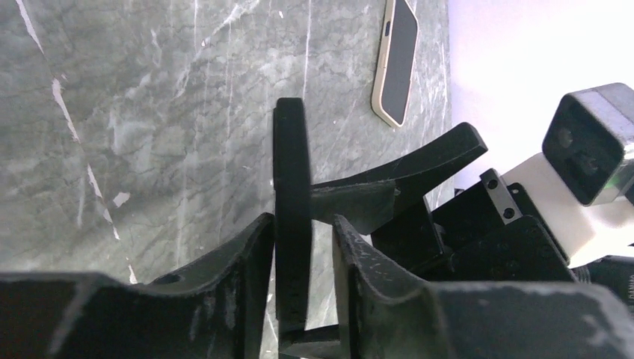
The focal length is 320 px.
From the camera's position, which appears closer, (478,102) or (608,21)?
(608,21)

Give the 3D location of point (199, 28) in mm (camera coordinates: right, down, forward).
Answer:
(-72, -94, 198)

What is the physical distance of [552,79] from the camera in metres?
0.554

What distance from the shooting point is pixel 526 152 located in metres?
0.616

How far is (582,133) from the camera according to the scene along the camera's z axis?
0.458ft

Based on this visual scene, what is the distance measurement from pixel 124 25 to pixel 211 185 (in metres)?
0.101

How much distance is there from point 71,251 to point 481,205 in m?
0.219

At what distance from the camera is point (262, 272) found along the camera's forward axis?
0.130 m

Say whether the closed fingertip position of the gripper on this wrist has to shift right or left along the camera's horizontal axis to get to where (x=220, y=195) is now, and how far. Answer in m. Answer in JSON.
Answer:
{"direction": "left", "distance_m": 0.059}

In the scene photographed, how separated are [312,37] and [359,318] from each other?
0.261m

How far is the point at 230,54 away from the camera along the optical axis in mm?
217

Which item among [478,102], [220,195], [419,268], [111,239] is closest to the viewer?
[111,239]

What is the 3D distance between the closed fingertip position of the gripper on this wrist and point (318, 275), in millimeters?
181

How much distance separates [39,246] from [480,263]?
21.0cm

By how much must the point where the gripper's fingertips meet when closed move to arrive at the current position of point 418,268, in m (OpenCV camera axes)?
(0.066, 0.034, 0.041)

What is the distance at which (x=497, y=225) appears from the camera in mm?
178

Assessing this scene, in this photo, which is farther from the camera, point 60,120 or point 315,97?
point 315,97

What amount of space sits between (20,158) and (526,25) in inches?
27.18

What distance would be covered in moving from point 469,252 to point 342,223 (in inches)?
3.36

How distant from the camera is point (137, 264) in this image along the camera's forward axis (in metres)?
0.179

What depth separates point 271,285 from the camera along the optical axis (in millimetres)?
261

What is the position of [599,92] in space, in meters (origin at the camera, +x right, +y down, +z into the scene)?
(0.123, -0.039, 0.139)

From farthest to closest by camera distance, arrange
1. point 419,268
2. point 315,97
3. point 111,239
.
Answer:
1. point 315,97
2. point 419,268
3. point 111,239

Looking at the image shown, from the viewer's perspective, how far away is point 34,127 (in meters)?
0.141

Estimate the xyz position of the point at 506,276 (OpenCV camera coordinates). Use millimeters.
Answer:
(90, 45, 152)

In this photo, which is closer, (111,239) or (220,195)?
(111,239)

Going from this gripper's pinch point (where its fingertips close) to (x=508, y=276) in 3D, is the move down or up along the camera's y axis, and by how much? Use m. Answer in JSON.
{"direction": "down", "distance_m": 0.027}
